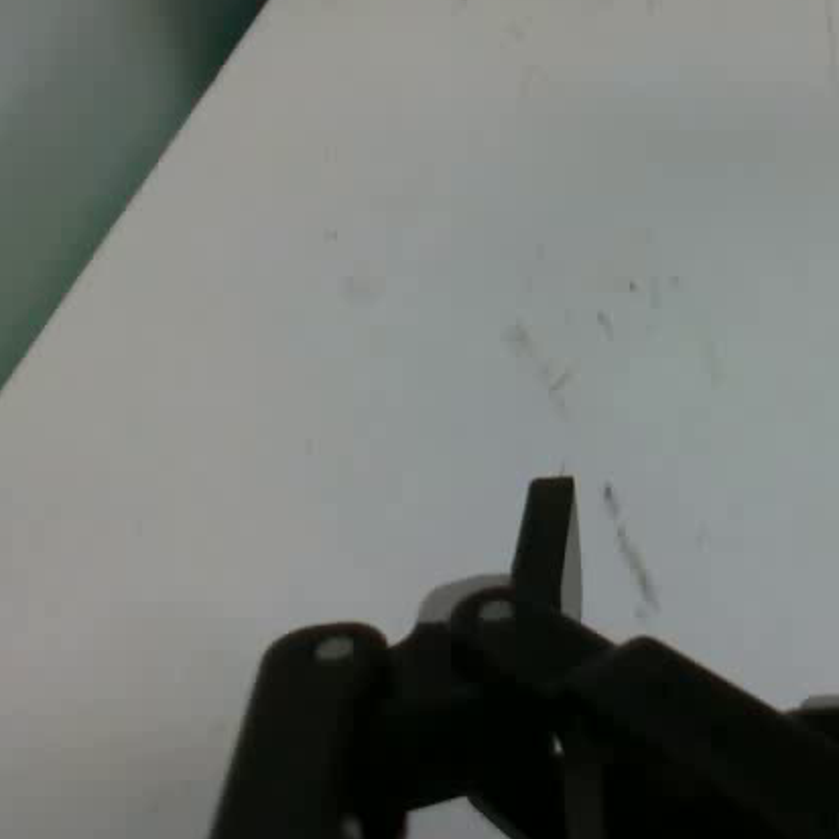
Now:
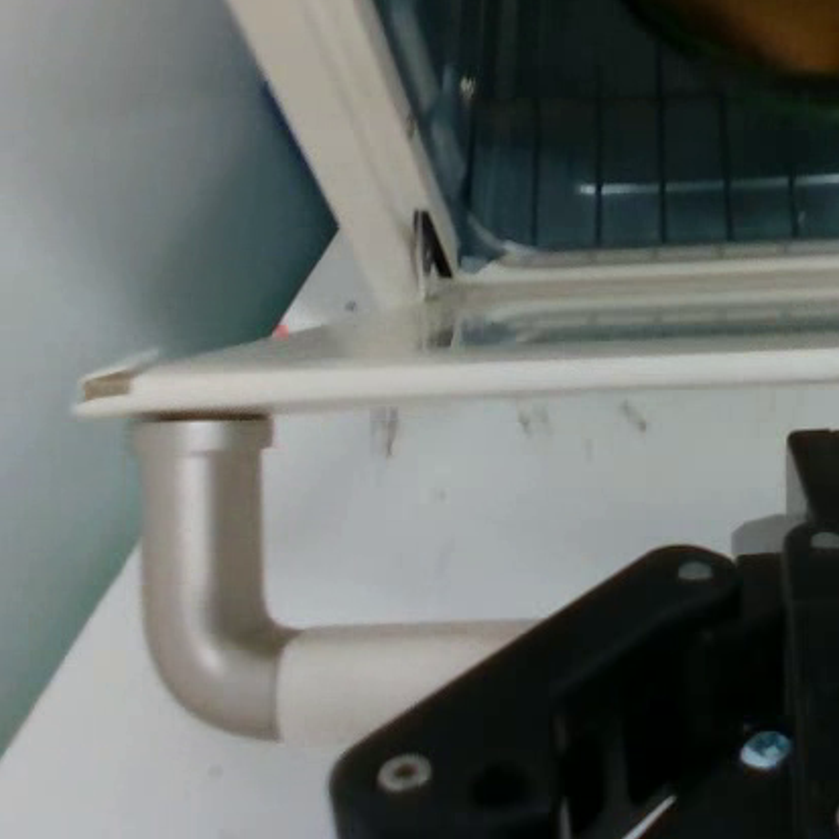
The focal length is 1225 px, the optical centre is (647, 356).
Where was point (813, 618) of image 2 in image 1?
on the gripper
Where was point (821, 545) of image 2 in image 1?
on the gripper
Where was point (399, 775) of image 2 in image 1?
on the gripper
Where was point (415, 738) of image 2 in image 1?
on the gripper
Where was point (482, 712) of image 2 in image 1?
on the gripper
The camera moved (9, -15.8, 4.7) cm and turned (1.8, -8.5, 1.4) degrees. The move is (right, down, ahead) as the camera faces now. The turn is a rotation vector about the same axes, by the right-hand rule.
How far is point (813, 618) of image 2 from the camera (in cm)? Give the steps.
Same point in image 1: it moves with the camera, so can't triangulate
Depth by eye ≈ 12.3 cm
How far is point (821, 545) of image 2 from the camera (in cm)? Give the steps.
Same point in image 1: it moves with the camera, so can't triangulate
Depth by eye ≈ 14.6 cm
